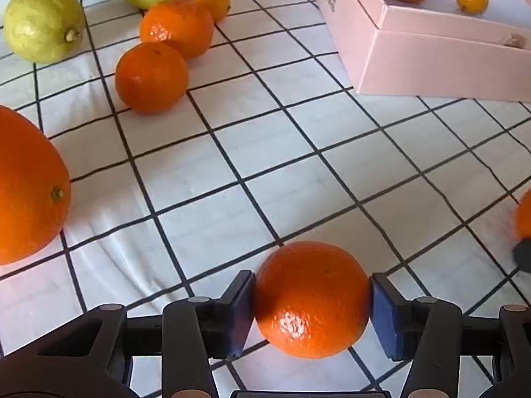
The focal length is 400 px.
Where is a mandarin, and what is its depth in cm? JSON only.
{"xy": [312, 292], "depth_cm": 12.4}
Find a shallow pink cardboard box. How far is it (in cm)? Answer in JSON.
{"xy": [518, 52], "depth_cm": 24.7}
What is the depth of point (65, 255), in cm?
16.1
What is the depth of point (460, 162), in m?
0.237
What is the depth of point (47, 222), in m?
0.137
